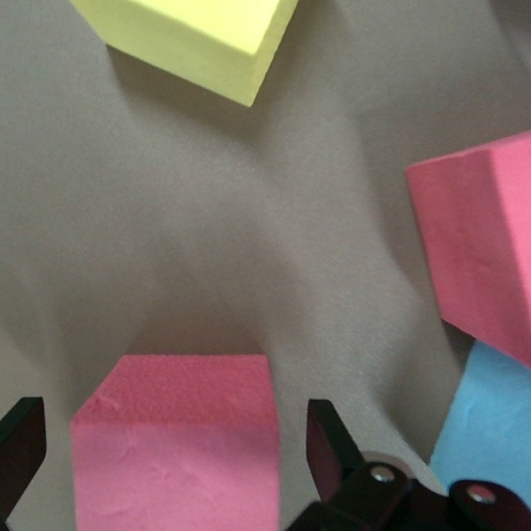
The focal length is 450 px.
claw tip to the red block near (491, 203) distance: 12 centimetres
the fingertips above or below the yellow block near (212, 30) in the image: below
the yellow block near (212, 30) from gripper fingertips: 13 centimetres
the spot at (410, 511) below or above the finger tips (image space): below
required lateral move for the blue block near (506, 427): right
